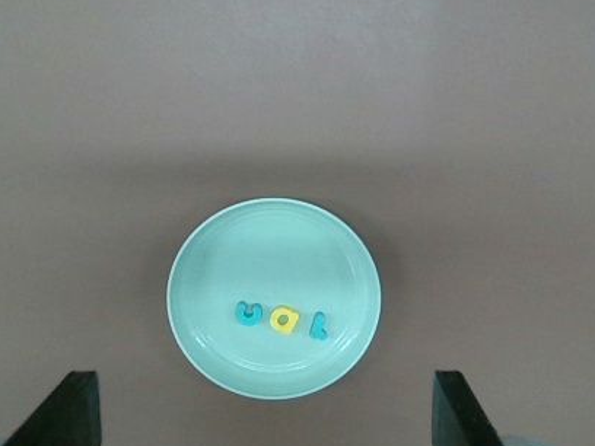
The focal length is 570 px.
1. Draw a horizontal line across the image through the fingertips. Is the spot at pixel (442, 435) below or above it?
below
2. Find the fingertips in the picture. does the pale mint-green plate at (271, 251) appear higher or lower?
higher
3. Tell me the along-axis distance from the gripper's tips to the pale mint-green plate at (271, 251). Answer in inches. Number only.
14.6
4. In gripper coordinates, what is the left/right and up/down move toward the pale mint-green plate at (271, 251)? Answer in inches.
0.8 to the left / 1.9 down
